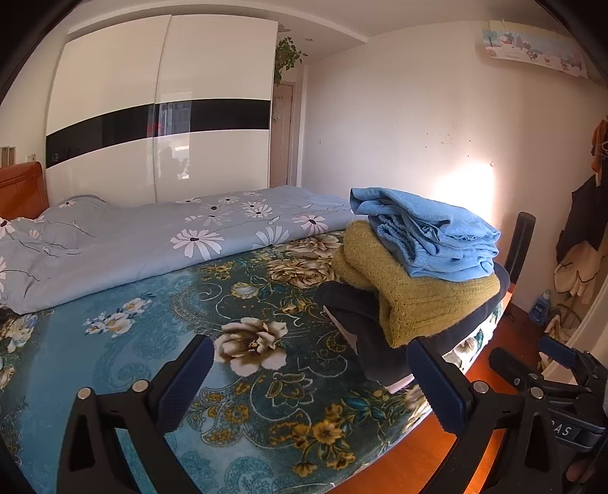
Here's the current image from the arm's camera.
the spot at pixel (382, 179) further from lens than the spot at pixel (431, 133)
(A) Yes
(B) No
A

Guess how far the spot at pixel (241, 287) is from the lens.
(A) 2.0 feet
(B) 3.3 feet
A

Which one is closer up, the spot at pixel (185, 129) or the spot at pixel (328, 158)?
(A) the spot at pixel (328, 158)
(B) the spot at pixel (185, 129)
B

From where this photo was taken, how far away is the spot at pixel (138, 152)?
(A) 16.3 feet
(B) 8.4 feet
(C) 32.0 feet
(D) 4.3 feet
D

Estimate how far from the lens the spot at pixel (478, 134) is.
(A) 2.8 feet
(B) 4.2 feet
B

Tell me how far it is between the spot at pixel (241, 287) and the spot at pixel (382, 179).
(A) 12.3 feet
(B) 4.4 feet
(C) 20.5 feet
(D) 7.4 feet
D

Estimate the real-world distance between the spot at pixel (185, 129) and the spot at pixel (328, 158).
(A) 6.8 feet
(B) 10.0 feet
A

